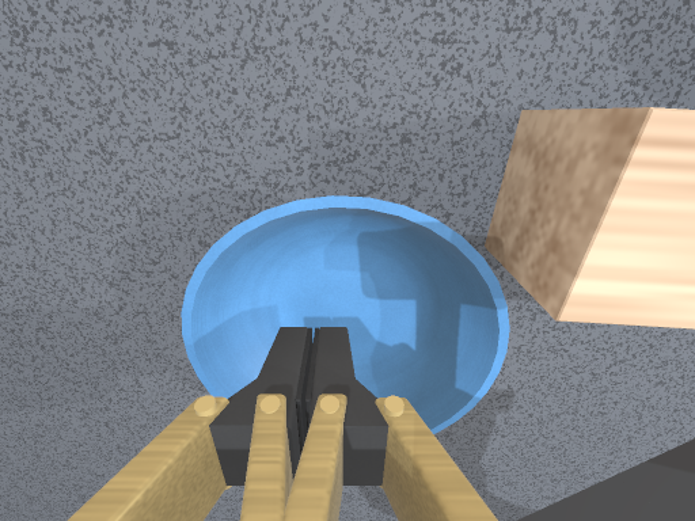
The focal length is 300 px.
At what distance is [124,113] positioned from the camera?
9.4 cm

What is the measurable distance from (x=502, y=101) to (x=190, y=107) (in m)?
0.096

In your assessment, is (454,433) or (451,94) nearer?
(451,94)

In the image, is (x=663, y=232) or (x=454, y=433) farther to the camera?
(x=454, y=433)

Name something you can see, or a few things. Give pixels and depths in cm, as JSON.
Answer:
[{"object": "block", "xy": [602, 215], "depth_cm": 5.9}, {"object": "bowl", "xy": [357, 281], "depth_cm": 11.4}]

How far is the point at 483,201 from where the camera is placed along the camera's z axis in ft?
0.339

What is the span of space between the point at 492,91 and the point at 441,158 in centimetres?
2.2

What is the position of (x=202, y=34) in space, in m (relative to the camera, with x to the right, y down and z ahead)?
(-0.041, -0.064, 0.085)

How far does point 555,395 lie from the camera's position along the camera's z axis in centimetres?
14.3

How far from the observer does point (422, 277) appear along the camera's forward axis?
0.359ft

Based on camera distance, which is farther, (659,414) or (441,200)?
(659,414)

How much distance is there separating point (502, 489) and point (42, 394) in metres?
0.259

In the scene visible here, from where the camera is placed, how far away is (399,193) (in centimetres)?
10.3

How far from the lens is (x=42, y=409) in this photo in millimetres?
159

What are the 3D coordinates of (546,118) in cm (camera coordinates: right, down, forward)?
(5.2, -3.7, 7.9)

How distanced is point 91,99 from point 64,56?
0.012m

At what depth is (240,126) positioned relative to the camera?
0.312ft

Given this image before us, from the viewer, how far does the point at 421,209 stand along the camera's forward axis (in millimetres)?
105
